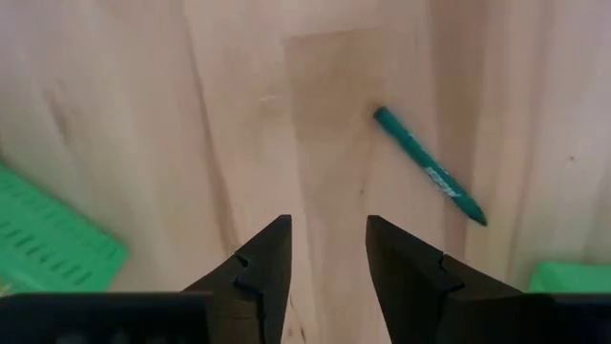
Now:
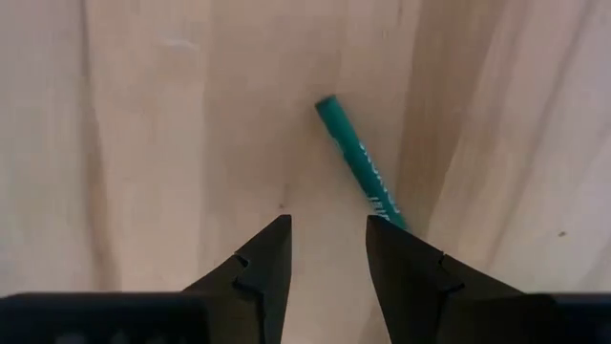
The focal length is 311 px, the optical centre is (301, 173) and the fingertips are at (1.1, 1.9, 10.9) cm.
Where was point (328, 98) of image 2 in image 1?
[380, 110]
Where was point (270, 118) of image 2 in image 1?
[342, 132]
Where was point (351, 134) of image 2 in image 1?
[403, 129]
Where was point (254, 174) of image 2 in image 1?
[337, 174]
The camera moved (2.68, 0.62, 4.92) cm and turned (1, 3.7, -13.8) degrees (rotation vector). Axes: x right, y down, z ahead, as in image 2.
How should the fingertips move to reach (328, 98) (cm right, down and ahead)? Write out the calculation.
Same point in image 1: (380, 110)
Lens distortion: small
With the camera's turn undone = (380, 110) rotated by (-1, -3.7, 13.8) degrees = (371, 134)
Shift in x = 371 - 328 = 43 px
Pixels from centre = 371 - 301 = 70 px
Depth = (focal length · move right - pixels from centre · move ahead) / shift = (311 · 2.68 - 70 · 4.92) / 43 = (833.48 - 344.4) / 43 = 489.08 / 43 = 11.4 cm
Right of the camera = (x - centre x) · depth / focal length = (328 - 301) · 11.4 / 311 = 1.0 cm
Down from the camera = (y - centre y) · depth / focal length = (98 - 173) · 11.4 / 311 = -2.7 cm
From the fingertips = (right, down, depth) - fingertips = (1.0, -2.7, 11.4) - (1.1, 1.9, 10.9) = (-0.1, -4.6, 0.5) cm
Would the fingertips close on that exact spot? no
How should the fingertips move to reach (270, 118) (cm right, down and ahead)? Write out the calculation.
Same point in image 1: (342, 132)
Lens distortion: small
With the camera's turn undone = (342, 132) rotated by (-1, -3.7, 13.8) degrees = (330, 146)
Shift in x = 330 - 270 = 60 px
Pixels from centre = 330 - 301 = 29 px
Depth = (focal length · move right - pixels from centre · move ahead) / shift = (311 · 2.68 - 29 · 4.92) / 60 = (833.48 - 142.68) / 60 = 690.8 / 60 = 11.5 cm
Right of the camera = (x - centre x) · depth / focal length = (270 - 301) · 11.5 / 311 = -1.1 cm
Down from the camera = (y - centre y) · depth / focal length = (118 - 173) · 11.5 / 311 = -2.0 cm
From the fingertips = (right, down, depth) - fingertips = (-1.1, -2.0, 11.5) - (1.1, 1.9, 10.9) = (-2.2, -3.9, 0.6) cm
Would the fingertips close on that exact spot? no
